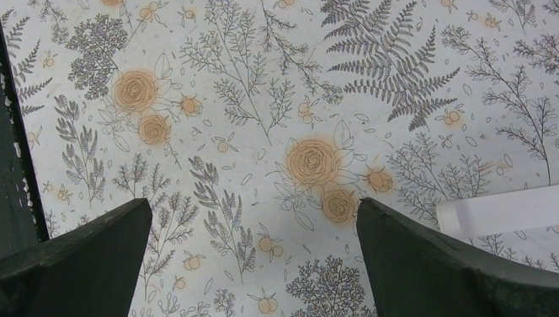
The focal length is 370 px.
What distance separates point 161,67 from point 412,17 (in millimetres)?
231

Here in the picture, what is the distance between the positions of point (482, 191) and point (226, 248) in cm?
21.3

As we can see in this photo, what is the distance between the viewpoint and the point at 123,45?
333 mm

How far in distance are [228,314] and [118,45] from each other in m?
0.26

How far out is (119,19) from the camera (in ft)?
1.11

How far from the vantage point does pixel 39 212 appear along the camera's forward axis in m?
0.30

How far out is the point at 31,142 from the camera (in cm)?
31.5

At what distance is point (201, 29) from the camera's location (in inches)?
13.18

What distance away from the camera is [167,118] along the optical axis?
1.044ft

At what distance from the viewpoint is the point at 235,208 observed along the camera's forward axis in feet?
0.99

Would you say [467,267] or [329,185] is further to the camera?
[329,185]

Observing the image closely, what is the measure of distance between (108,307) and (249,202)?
200mm

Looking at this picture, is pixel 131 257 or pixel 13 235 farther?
pixel 13 235

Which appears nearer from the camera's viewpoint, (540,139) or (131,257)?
(131,257)

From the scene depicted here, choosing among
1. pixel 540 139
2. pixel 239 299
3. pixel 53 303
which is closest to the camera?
pixel 53 303

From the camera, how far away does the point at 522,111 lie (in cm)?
31.6

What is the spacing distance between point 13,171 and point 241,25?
24.6 centimetres

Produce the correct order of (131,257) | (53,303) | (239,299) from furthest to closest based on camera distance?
(239,299) → (131,257) → (53,303)

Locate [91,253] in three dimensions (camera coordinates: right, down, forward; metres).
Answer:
(-0.051, 0.026, 0.095)

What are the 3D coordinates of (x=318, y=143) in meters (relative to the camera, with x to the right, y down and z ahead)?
(0.033, -0.012, 0.313)

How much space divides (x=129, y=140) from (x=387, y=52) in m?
0.24

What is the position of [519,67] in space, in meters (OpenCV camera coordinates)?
(0.204, -0.078, 0.324)

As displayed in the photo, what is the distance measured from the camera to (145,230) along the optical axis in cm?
14.3
